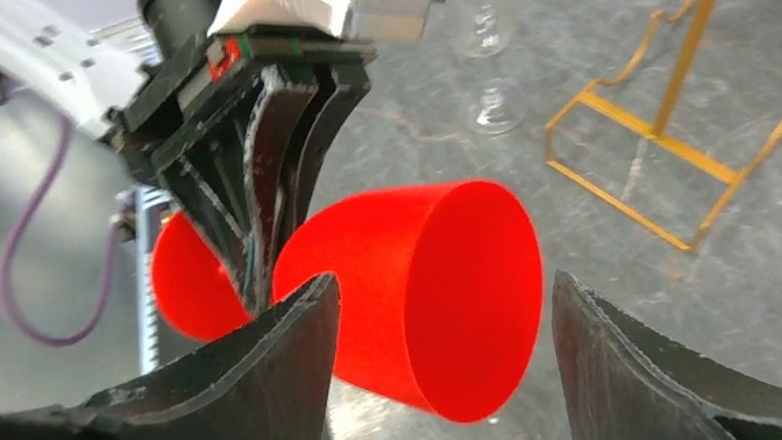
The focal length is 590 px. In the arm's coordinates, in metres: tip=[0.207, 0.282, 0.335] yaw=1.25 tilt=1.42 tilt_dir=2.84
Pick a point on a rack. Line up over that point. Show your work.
Rack: pixel (590, 97)
Going straight down, the gripper lands at: (475, 366)
Error right in the picture ≈ 0.087 m
Error up in the picture ≈ 0.289 m
Picture right, in the arm's axes = (cos(yaw), sin(yaw)) = (cos(1.25), sin(1.25)) = (0.315, 0.949)
Picture up, in the arm's axes = (-sin(yaw), cos(yaw)) = (-0.949, 0.315)
Move = error right × picture right + error up × picture up = 0.087 × (0.315, 0.949) + 0.289 × (-0.949, 0.315) = (-0.247, 0.174) m
New position = tip + move = (0.207, 0.282) + (-0.247, 0.174) = (-0.040, 0.456) m
Distance to move = √((-0.247)² + 0.174²) = 0.302 m
Lined up already (within 0.02 m)? 0.302 ≥ 0.02, so no
